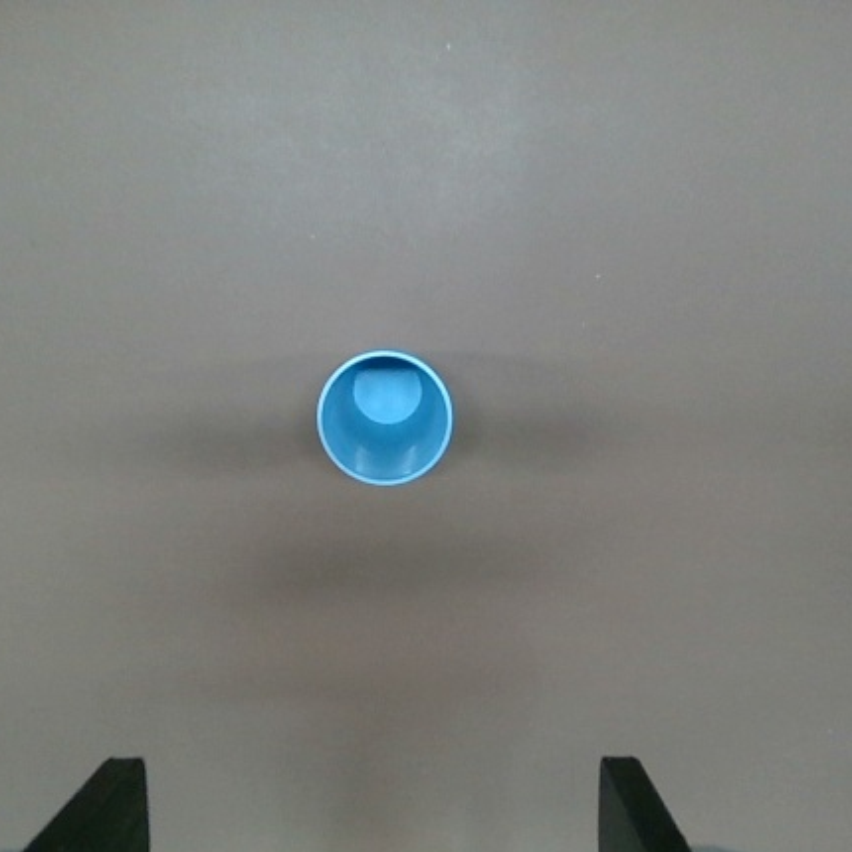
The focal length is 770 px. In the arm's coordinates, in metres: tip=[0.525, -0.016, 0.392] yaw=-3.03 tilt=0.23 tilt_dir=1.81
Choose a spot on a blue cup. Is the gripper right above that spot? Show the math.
Blue cup: pixel (385, 407)
Going straight down, the gripper lands at: (391, 398)
Offset right in the picture ≈ -0.005 m
Offset up in the picture ≈ -0.006 m
Picture right, in the arm's axes = (cos(yaw), sin(yaw)) = (cos(-3.03), sin(-3.03)) = (-0.994, -0.111)
Picture up, in the arm's axes = (-sin(yaw), cos(yaw)) = (0.111, -0.994)
Move = offset right × picture right + offset up × picture up = -0.005 × (-0.994, -0.111) + (-0.006) × (0.111, -0.994) = (0.004, 0.007) m
Goal = tip + move = (0.525, -0.016) + (0.004, 0.007) = (0.529, -0.009) m
Length of the move = √(0.004² + 0.007²) = 0.008 m
Lined up (within 0.02 m)? 0.008 < 0.02, so yes
